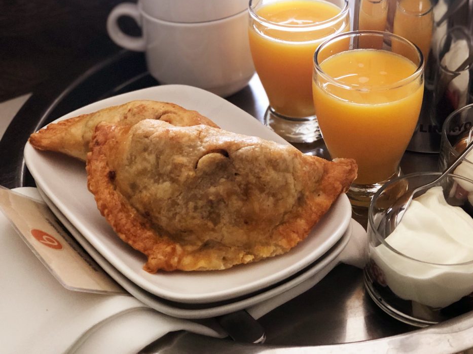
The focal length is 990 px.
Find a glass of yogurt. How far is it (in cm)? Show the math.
Location: (433, 248)
Edge pixels: (408, 323), (455, 175)
Span in the image = √((455 - 408)² + (323 - 175)²) = 155 px
True span ≈ 8.2 cm
Depth = focal length · true span / span in the image = 990 · 8.2 / 155 = 52.4 cm
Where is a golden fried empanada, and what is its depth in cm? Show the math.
Location: (209, 193)
Edge pixels: (88, 184), (332, 202)
Span in the image = √((332 - 88)² + (202 - 184)²) = 245 px
True span ≈ 13.3 cm
Depth = focal length · true span / span in the image = 990 · 13.3 / 245 = 53.7 cm
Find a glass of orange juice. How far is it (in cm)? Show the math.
Location: (367, 102)
Edge pixels: (367, 32), (368, 204)
Span in the image = √((368 - 367)² + (204 - 32)²) = 172 px
True span ≈ 10.6 cm
Depth = focal length · true span / span in the image = 990 · 10.6 / 172 = 61.0 cm
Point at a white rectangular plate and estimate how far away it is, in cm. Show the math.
Location: (131, 260)
Edge pixels: (24, 155), (318, 257)
Span in the image = √((318 - 24)² + (257 - 155)²) = 311 px
True span ≈ 17.0 cm
Depth = focal length · true span / span in the image = 990 · 17.0 / 311 = 54.1 cm
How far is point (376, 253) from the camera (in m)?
0.528
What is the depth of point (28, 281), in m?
0.526
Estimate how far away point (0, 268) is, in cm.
53.1
